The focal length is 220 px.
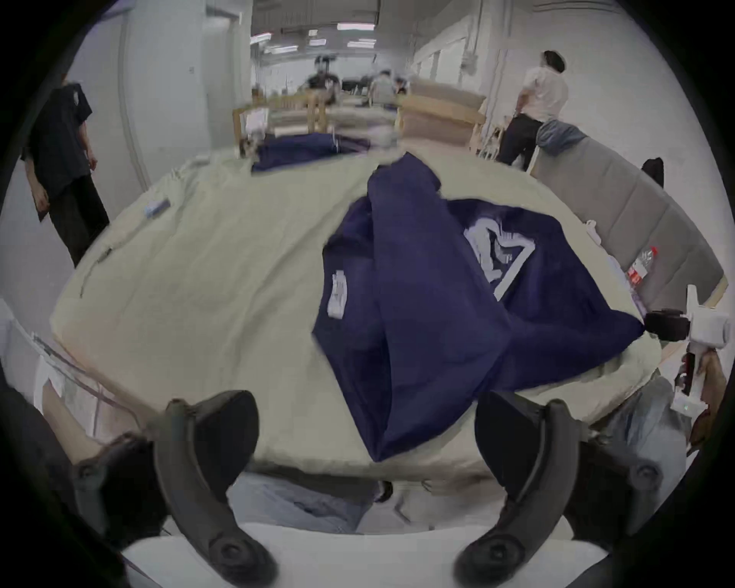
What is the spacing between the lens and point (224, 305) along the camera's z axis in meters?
0.247

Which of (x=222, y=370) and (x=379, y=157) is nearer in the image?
(x=222, y=370)

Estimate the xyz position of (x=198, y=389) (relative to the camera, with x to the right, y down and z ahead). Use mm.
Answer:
(-188, 105, 179)

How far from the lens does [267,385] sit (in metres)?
0.192

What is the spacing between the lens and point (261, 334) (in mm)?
226

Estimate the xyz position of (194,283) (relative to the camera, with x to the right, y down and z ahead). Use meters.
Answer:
(-0.267, -0.018, 0.266)

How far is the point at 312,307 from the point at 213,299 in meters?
0.148

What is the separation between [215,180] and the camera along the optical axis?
0.512m

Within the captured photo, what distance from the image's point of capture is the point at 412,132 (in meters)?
1.046

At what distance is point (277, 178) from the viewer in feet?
1.595

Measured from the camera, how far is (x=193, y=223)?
36.4 cm

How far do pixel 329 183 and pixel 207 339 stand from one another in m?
0.415

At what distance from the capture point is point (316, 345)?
0.222 meters

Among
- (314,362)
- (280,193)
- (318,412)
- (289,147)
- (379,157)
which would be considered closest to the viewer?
(318,412)

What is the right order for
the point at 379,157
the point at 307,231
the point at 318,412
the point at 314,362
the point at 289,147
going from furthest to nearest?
the point at 379,157 > the point at 289,147 > the point at 307,231 > the point at 314,362 > the point at 318,412

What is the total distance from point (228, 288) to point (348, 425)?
0.236 meters

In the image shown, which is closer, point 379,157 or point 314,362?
point 314,362

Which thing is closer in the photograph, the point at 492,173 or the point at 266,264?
the point at 266,264

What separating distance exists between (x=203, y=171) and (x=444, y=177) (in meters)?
0.875

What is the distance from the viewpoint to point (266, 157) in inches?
20.57

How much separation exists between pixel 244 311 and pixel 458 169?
30.06 inches

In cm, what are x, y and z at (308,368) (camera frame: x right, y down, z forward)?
(-5.9, 7.4, 20.7)

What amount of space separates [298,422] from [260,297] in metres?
0.161
